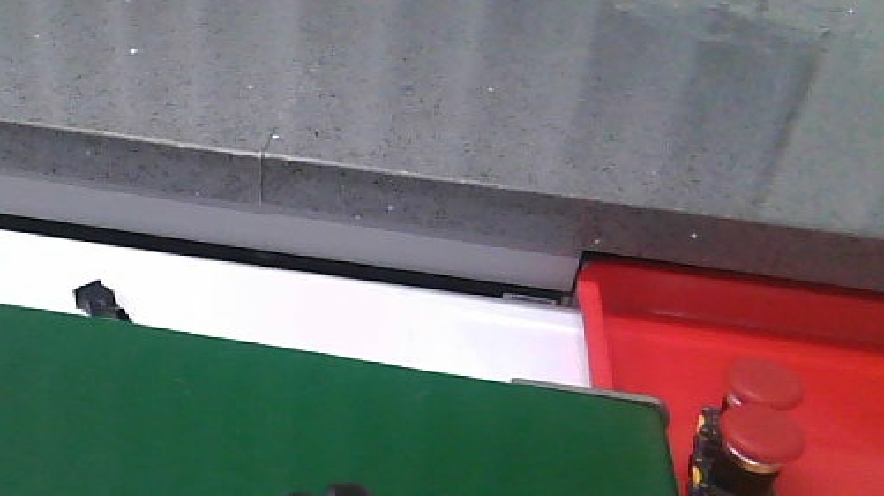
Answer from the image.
To fit around the red-capped button at (763, 433), the fingers should spread 3.7 centimeters.
